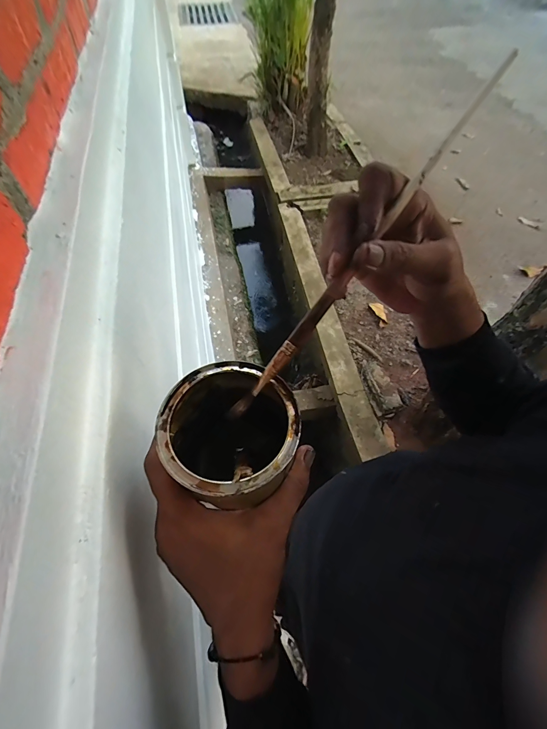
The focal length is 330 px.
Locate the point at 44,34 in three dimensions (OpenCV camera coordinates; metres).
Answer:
(-0.231, -0.333, 0.335)

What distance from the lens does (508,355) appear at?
1.172 ft

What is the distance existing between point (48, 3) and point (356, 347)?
1.459 metres

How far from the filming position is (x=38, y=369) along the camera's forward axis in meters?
0.204

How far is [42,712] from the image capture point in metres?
0.154

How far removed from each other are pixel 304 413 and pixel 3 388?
1461 mm

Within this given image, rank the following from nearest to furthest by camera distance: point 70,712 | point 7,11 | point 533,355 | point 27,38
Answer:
point 70,712 → point 7,11 → point 27,38 → point 533,355

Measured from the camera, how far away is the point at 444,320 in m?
0.314

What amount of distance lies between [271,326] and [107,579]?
234.9 centimetres

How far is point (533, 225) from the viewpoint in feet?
7.072

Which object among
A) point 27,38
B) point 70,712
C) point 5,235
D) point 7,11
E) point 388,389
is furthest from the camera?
point 388,389

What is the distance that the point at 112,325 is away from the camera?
300mm

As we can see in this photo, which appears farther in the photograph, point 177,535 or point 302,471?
point 302,471

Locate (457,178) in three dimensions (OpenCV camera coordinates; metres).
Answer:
(1.291, -1.300, 2.325)

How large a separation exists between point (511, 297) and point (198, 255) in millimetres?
1870

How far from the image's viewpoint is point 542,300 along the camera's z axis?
79.5 centimetres

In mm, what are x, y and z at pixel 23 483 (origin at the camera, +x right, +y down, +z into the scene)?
(-127, 60, 169)

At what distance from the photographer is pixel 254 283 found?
2.520 meters

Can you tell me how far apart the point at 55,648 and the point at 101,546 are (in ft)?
0.163

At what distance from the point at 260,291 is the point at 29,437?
7.849ft

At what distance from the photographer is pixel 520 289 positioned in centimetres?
190.1

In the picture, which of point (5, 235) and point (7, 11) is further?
point (7, 11)

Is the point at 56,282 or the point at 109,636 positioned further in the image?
the point at 56,282
